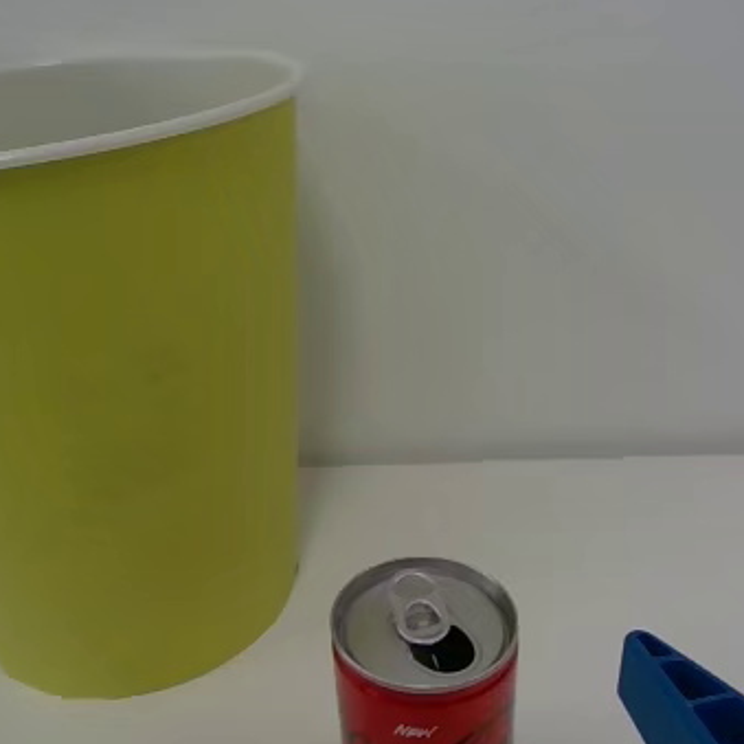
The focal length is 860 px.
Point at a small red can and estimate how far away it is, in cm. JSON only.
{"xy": [426, 681], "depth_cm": 22.4}
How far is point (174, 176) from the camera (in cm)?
25.2
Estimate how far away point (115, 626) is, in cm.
33.9
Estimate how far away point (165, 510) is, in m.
0.317
